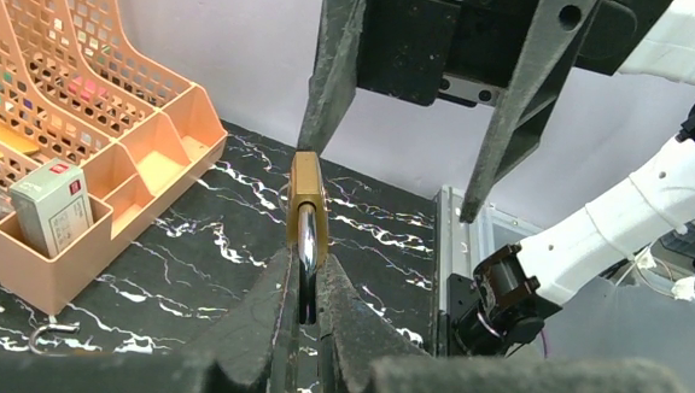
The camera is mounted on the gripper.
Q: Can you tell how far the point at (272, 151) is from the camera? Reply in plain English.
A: Close to 31.0 in.
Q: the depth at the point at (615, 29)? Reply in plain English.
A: Depth: 11.5 in.
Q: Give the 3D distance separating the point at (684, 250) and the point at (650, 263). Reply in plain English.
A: It's about 75.2 in.
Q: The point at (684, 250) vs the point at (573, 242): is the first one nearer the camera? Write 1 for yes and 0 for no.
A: 0
